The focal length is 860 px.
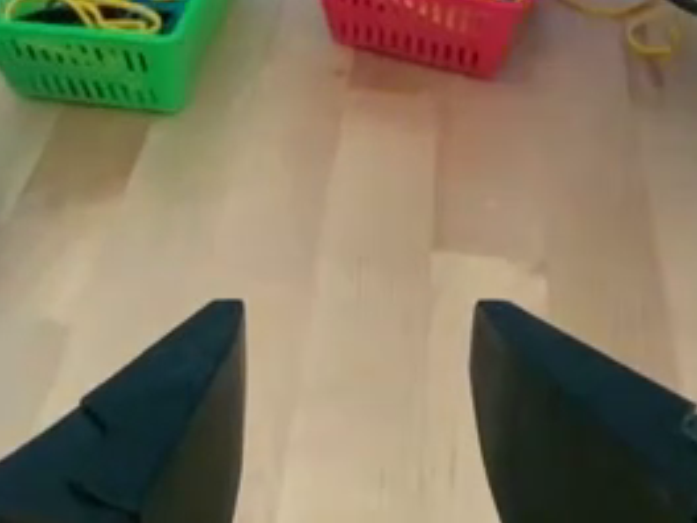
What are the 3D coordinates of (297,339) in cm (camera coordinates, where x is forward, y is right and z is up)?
(33.9, -2.1, -3.0)

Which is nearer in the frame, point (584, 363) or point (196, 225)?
point (584, 363)

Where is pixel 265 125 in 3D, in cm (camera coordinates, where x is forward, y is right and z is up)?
(41.5, -4.1, 6.7)

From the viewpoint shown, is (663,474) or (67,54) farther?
(67,54)

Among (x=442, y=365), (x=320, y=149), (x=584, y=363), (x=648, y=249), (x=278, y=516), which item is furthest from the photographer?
(x=320, y=149)

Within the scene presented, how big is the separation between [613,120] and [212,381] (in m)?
0.380

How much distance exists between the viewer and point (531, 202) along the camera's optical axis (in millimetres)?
389

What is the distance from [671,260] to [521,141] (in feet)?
0.289

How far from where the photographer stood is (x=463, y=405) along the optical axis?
324 millimetres

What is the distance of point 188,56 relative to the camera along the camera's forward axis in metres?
0.405

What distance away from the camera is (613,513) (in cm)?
7.4

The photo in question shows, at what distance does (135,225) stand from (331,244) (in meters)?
0.087

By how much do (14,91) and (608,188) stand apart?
29.7 cm

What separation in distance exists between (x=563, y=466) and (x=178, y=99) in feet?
1.167

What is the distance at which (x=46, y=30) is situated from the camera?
37.2 cm

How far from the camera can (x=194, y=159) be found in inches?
15.73

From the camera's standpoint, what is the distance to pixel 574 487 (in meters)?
0.080

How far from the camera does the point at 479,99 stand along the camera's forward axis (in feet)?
1.411

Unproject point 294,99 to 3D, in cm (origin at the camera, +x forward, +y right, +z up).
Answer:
(42.7, -2.8, 8.2)

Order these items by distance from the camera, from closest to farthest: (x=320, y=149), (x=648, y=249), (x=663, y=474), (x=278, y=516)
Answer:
(x=663, y=474) < (x=278, y=516) < (x=648, y=249) < (x=320, y=149)

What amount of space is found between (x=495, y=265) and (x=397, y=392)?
0.244 ft

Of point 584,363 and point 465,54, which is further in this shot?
point 465,54

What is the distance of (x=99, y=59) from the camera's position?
38.5cm
